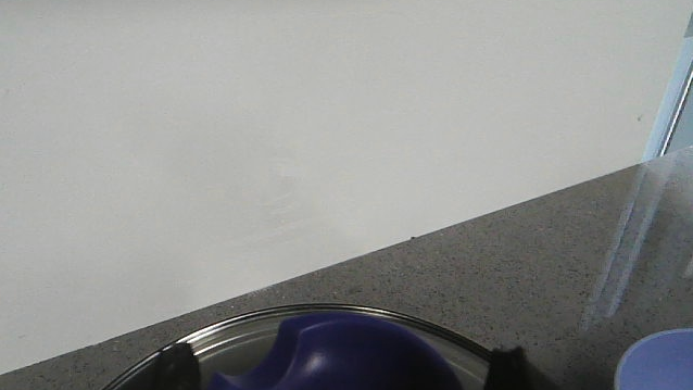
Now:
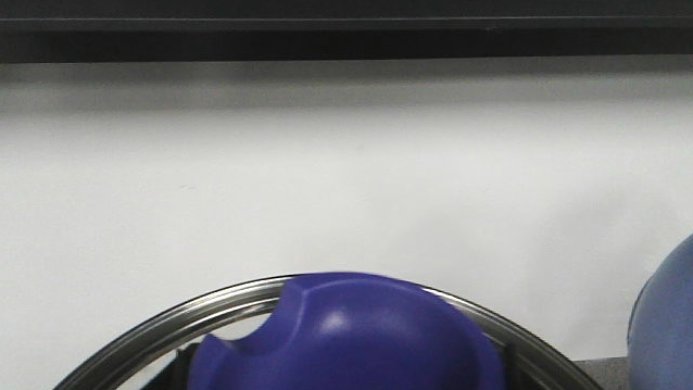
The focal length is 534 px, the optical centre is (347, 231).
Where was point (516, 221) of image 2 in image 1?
[77, 127]
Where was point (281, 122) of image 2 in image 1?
out of view
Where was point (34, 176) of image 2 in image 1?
out of view
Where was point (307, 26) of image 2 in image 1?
out of view
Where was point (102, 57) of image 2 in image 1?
out of view
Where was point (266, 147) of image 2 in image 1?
out of view
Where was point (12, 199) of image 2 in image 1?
out of view
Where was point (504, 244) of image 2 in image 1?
[73, 164]
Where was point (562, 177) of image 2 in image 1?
[122, 57]
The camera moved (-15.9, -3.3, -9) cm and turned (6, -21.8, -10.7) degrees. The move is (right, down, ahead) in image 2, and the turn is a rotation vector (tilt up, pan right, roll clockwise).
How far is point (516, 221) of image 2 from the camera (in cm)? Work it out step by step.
Same point in image 1: (77, 127)
Lens distortion: small
Corrected for the turn = (77, 127) rotated by (-6, 21.8, 10.7) degrees = (317, 167)
Disparity in x = 317 − 516 = -199 px
Pixels from centre = 317 − 347 = -30 px
Depth = (focal length × move right − pixels from centre × move ahead) / disparity = (534 × (-15.9) − (-30) × (-9)) / (-199) = (-8490.6 − 270) / (-199) = -8760.6 / (-199) = 44.0 cm
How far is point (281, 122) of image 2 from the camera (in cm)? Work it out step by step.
Same point in image 1: out of view, so can't triangulate
Depth ≈ 38.5 cm
